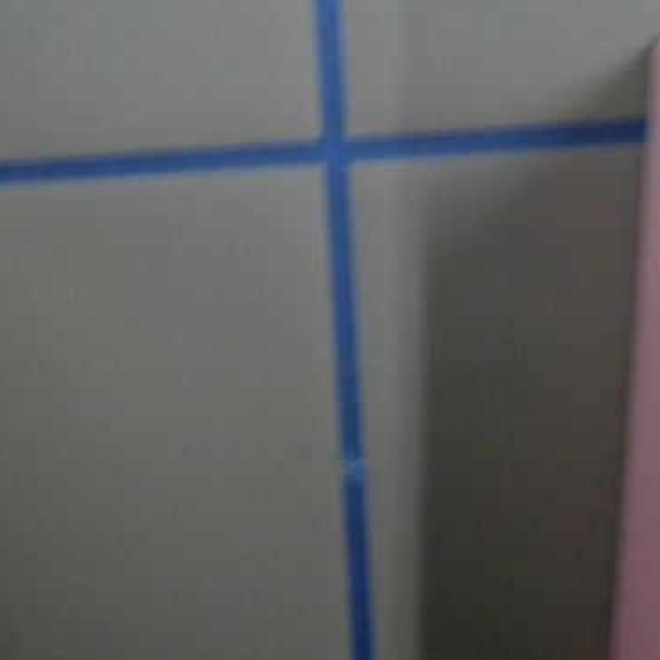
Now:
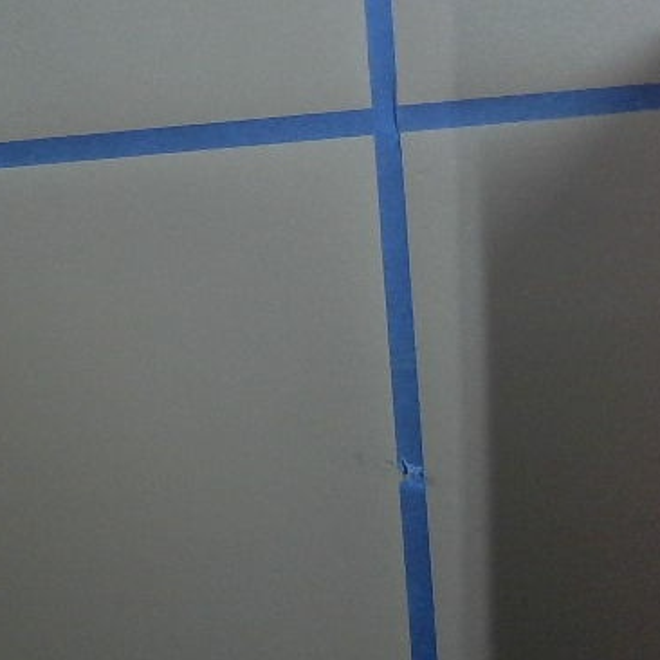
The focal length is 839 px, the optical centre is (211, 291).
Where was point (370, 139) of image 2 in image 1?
[321, 167]
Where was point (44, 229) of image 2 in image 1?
[25, 244]
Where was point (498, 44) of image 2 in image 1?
[444, 81]
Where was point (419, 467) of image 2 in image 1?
[358, 463]
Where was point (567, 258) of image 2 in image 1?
[501, 282]
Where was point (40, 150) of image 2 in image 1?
[20, 172]
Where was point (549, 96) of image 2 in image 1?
[490, 131]
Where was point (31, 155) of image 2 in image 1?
[12, 177]
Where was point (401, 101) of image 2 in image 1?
[350, 133]
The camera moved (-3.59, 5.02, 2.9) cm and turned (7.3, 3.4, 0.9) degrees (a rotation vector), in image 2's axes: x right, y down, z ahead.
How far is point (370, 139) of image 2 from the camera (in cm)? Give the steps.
Match in image 1: (321, 167)
Lens distortion: small
Corrected for the turn = (321, 167) rotated by (-7.3, -3.4, -0.9) degrees = (269, 274)
Shift in y = 274 - 139 = 135 px
Pixels from centre = 274 - 291 = -17 px
Depth = (focal length * move down - pixels from centre * move ahead) / shift = (839 * 5.02 - (-17) * 2.9) / 135 = (4211.78 - (-49.3)) / 135 = 4261.08 / 135 = 31.6 cm
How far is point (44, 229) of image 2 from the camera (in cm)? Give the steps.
Match in image 1: (25, 244)
Lens distortion: small
Corrected for the turn = (25, 244) rotated by (-7.3, -3.4, -0.9) degrees = (-28, 355)
Shift in y = 355 - 229 = 126 px
Pixels from centre = 355 - 291 = 64 px
Depth = (focal length * move down - pixels from centre * move ahead) / shift = (839 * 5.02 - 64 * 2.9) / 126 = (4211.78 - 185.6) / 126 = 4026.18 / 126 = 32.0 cm
